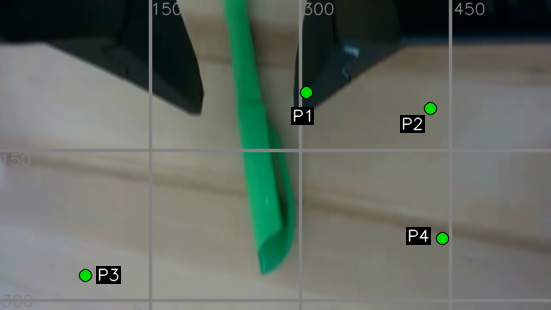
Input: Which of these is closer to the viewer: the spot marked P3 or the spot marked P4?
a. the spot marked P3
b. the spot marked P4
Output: b
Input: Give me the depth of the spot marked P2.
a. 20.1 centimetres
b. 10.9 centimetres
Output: b
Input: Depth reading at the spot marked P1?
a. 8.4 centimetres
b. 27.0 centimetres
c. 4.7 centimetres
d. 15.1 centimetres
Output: a
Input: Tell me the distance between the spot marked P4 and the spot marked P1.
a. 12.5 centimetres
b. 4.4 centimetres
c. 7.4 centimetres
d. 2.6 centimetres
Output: c
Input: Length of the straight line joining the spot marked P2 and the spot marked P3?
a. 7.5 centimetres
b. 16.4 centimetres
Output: b
